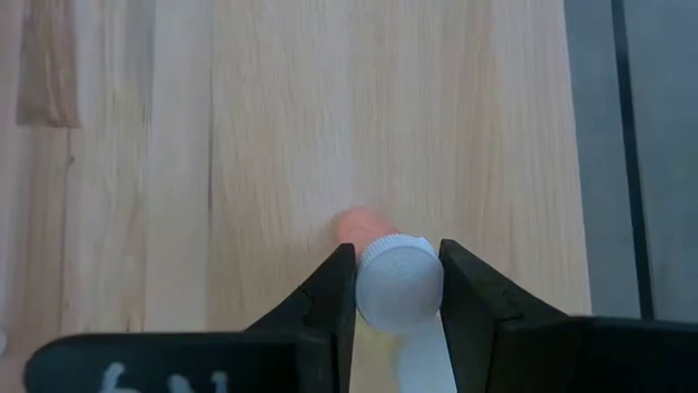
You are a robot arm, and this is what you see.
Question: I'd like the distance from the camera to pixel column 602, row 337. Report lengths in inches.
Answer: Roughly 1.4 inches.

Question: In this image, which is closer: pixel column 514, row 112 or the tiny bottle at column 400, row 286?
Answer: The tiny bottle at column 400, row 286.

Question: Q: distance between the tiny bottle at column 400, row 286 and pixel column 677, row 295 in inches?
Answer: Roughly 71.7 inches.

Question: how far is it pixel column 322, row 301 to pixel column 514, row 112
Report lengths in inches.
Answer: Roughly 6.8 inches.

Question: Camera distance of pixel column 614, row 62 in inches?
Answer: Roughly 54.0 inches.

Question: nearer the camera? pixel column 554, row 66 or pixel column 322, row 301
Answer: Pixel column 322, row 301.

